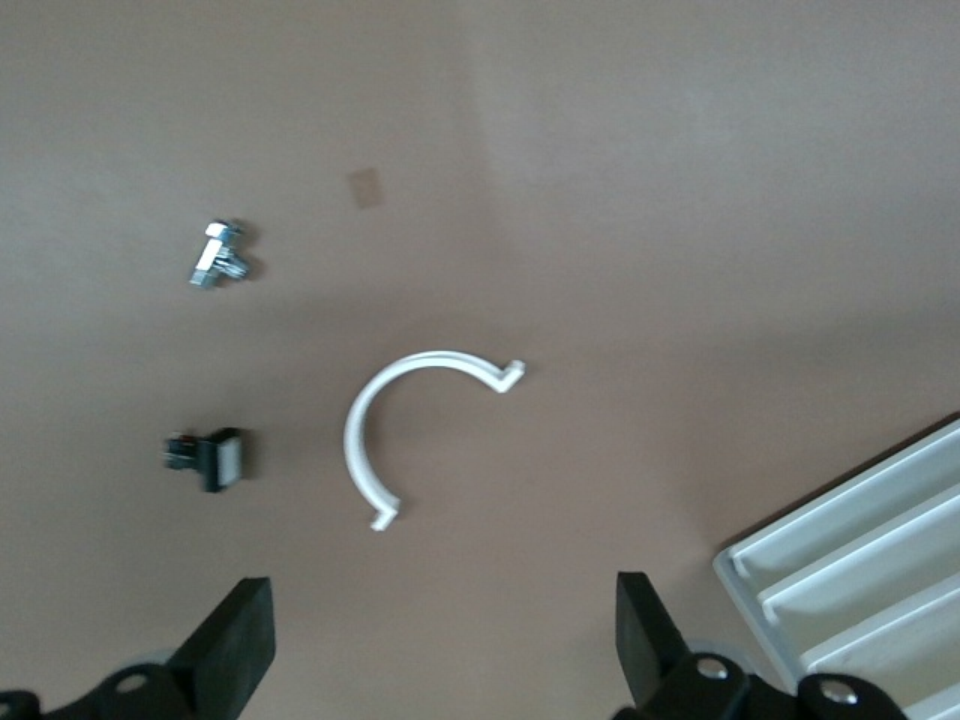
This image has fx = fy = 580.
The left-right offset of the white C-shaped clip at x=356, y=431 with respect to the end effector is 0.10 metres to the left.
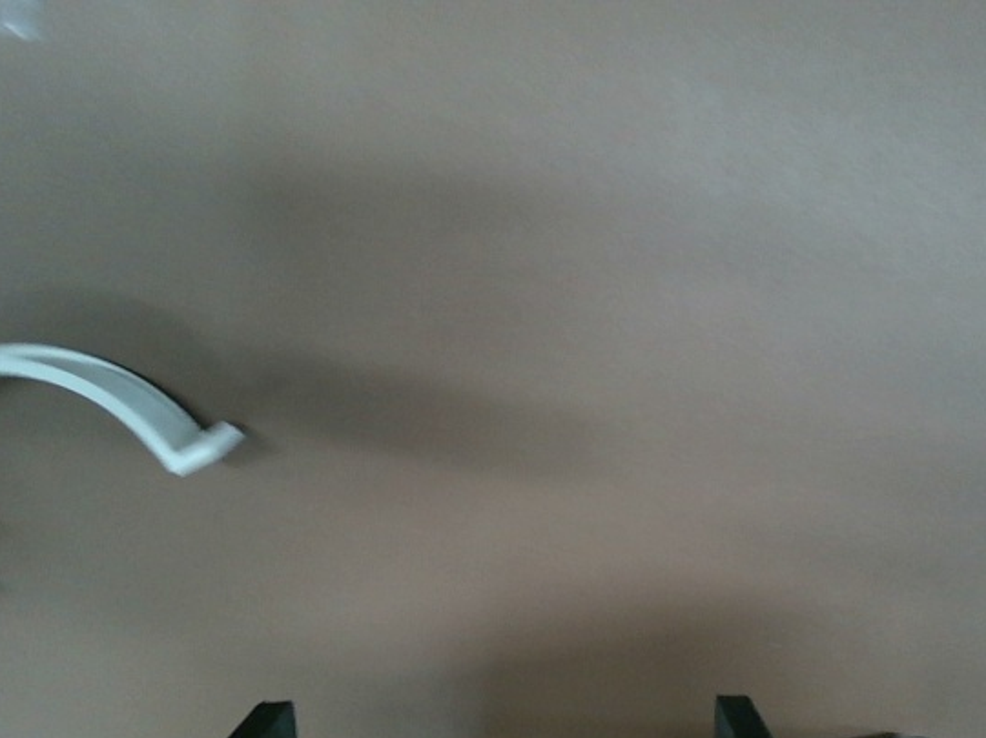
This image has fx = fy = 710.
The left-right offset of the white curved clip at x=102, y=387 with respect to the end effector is 0.19 metres to the left.
